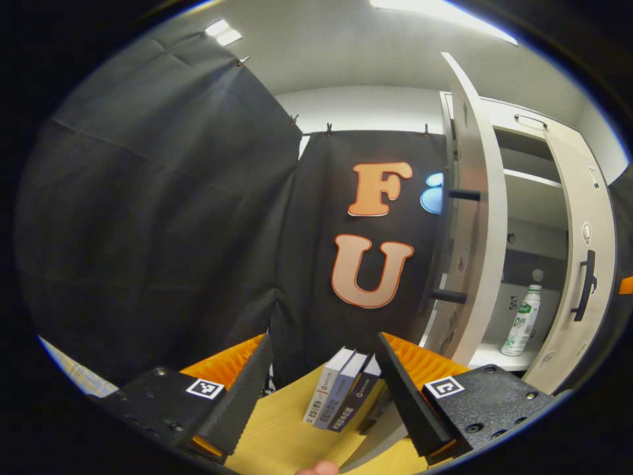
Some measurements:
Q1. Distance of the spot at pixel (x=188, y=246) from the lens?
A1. 20.3 inches, roughly.

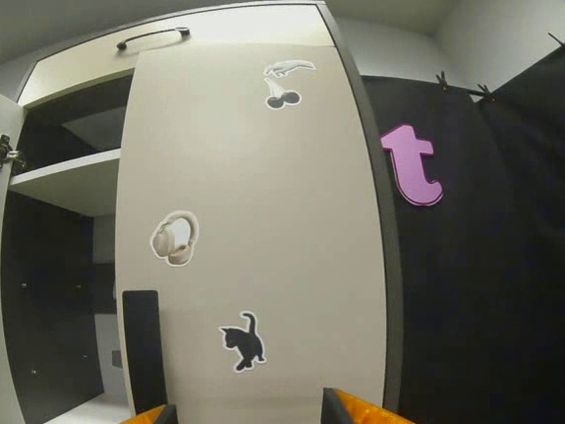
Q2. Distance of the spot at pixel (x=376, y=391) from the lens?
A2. 10.3 inches, roughly.

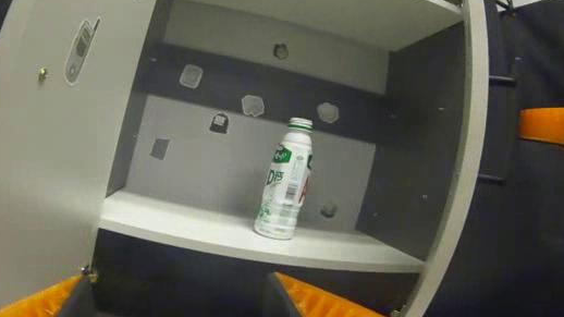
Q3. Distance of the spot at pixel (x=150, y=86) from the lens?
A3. 24.5 inches, roughly.

